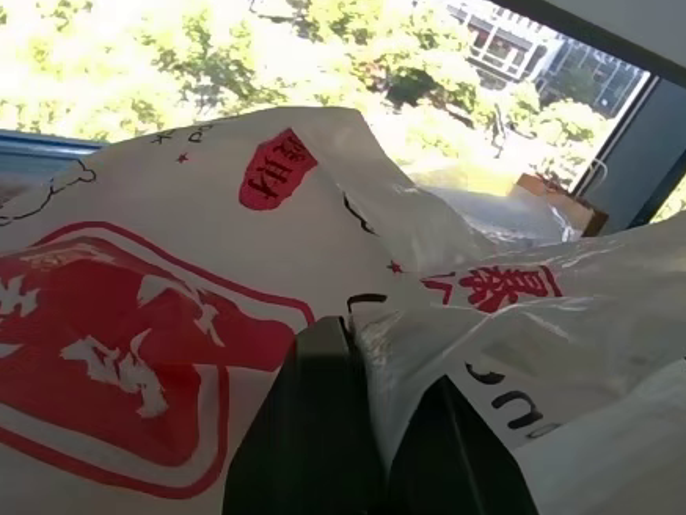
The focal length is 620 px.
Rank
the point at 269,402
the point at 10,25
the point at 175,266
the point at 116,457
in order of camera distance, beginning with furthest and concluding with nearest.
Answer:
the point at 10,25 → the point at 175,266 → the point at 116,457 → the point at 269,402

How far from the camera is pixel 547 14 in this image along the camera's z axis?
0.862m

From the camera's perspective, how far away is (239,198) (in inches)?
5.81

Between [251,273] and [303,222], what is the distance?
18 millimetres

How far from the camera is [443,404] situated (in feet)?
0.226

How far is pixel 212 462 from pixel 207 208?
0.063 metres

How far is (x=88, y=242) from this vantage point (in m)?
0.139

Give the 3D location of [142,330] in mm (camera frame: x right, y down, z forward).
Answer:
(-40, 15, 121)

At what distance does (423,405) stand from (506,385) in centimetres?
2.6

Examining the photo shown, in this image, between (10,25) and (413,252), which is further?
(10,25)

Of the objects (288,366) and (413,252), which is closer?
(288,366)

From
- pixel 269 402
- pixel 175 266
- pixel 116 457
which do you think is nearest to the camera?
pixel 269 402

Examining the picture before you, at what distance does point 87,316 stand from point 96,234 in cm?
2.8

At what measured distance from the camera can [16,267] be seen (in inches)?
5.09

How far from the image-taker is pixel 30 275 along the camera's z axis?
127 millimetres

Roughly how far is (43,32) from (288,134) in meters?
0.789

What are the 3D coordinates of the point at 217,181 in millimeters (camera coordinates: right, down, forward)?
(-31, -18, 150)

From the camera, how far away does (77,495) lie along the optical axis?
0.298 feet

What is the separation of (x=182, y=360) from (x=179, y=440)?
17 mm

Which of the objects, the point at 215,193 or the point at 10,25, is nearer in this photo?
the point at 215,193

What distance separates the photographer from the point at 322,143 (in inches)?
6.23

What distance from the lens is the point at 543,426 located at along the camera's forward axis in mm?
89

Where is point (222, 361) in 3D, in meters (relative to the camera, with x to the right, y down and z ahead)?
(-0.024, 0.021, 0.120)
